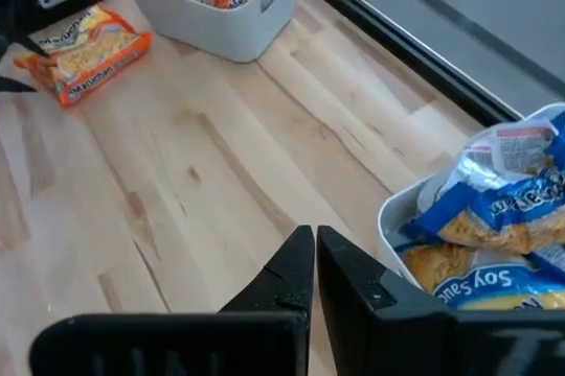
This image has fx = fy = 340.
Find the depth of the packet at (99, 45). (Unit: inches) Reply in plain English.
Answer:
The packet at (99, 45) appears at a camera distance of 16.8 in.
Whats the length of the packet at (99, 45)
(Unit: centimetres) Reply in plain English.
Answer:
The maximum extent of the packet at (99, 45) is roughly 13.1 cm.
